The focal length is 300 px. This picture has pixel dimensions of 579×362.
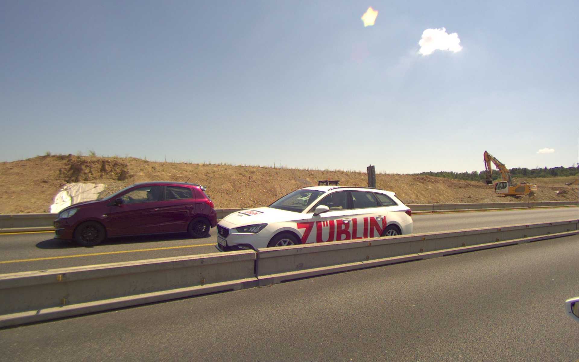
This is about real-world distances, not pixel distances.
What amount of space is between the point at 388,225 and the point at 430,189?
58178 millimetres

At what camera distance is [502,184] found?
45985 mm

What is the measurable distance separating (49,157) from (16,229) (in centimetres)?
3856

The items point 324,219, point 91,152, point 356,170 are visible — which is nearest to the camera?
point 324,219

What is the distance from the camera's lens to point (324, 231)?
5.68 m

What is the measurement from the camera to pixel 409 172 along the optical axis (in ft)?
209

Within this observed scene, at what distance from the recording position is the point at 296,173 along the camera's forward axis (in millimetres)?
47576

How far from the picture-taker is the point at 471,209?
1840 centimetres

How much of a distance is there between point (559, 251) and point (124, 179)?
1459 inches

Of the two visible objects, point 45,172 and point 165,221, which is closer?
point 165,221

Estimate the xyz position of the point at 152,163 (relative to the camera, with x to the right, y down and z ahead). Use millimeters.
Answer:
(-17674, -2467, 37645)

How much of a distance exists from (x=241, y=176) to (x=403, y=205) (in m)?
36.1

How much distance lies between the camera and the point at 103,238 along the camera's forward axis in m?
7.44

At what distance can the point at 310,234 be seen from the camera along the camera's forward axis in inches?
217

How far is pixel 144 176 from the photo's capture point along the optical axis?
35.0 metres

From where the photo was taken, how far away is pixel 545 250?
7.09 m

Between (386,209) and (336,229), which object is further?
(386,209)

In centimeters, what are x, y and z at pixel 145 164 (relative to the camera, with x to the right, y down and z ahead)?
(-1832, -223, 3710)

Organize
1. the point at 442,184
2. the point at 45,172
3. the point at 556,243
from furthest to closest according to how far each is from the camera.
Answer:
1. the point at 442,184
2. the point at 45,172
3. the point at 556,243

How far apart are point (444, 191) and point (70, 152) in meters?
64.0

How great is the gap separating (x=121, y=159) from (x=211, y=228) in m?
33.7

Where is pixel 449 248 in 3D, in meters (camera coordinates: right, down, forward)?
(3.52, 1.40, 6.62)

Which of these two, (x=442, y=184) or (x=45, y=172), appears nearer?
(x=45, y=172)
